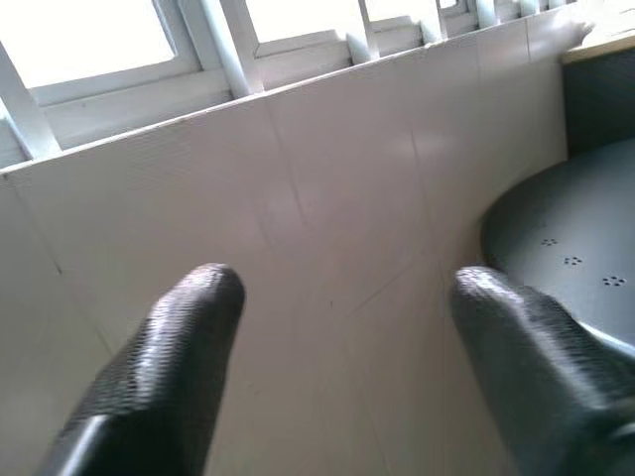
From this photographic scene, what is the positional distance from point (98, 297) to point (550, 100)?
871mm

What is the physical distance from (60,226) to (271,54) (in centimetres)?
30.3

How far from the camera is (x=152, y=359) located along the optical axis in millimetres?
66

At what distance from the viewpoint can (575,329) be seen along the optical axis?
0.069 meters

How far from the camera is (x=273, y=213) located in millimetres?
363

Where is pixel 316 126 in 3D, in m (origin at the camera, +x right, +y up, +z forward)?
(-0.004, 0.109, 0.390)

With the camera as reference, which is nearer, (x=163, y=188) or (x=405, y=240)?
(x=163, y=188)

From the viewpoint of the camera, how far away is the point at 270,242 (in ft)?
1.194

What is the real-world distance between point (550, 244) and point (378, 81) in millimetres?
278

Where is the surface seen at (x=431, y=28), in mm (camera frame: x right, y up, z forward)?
(174, 332, 630)

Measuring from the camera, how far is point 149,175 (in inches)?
11.40

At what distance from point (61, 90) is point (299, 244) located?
235mm

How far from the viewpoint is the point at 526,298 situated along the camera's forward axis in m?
0.079

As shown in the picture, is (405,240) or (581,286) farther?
(405,240)

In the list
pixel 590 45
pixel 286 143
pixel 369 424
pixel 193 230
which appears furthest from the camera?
pixel 590 45

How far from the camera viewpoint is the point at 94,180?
0.267 m

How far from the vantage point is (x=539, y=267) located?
1.451 ft

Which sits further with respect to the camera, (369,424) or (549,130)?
(549,130)

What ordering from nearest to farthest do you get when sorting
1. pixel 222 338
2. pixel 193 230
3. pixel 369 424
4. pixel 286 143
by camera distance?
pixel 222 338 → pixel 193 230 → pixel 286 143 → pixel 369 424

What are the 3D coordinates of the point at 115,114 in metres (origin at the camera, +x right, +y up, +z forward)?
(-0.176, 0.109, 0.348)

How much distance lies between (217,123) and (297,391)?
26.2cm

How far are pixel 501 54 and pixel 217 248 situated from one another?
58.3 cm

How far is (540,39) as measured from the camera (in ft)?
2.491
